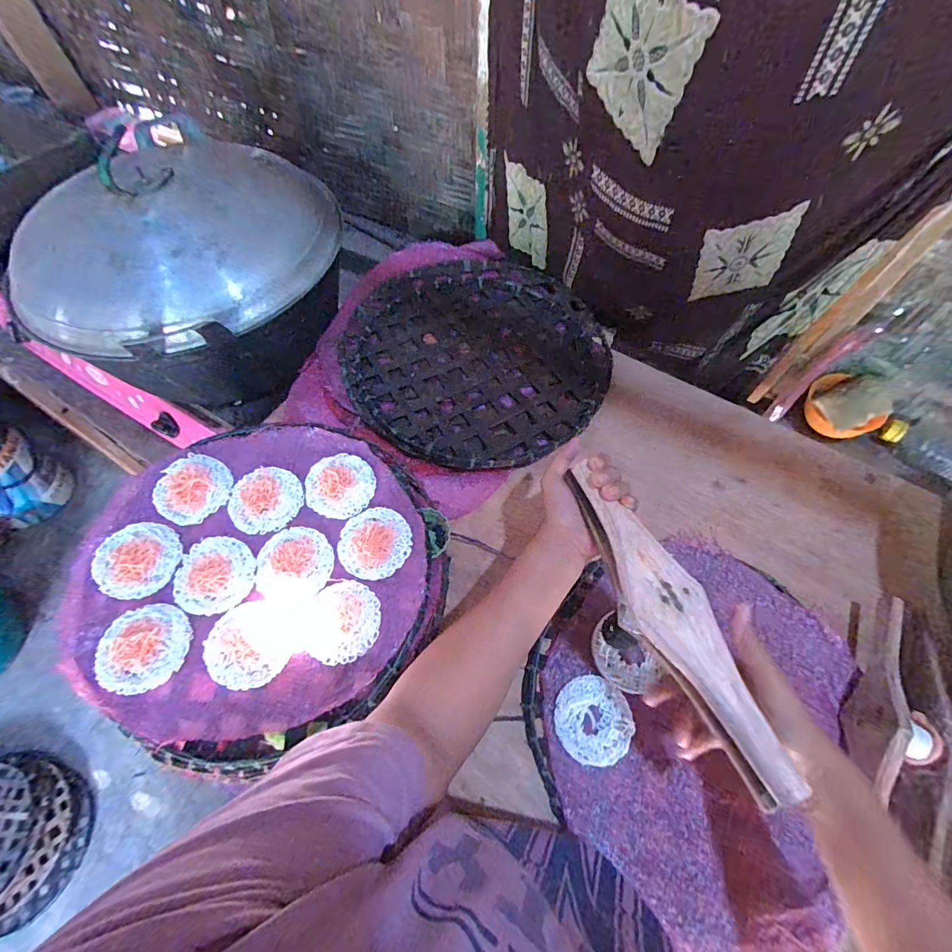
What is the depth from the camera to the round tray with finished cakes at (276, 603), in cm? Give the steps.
Opposite edges: (61, 603), (445, 603)
Real size across the line of sight: about 41.1 cm
Size in pixels = 445 - 61 = 384 px
Focal length: about 440 px
Distance from the camera = focal length * real size / size in pixels = 440 * 41.1 / 384 = 47.1 cm
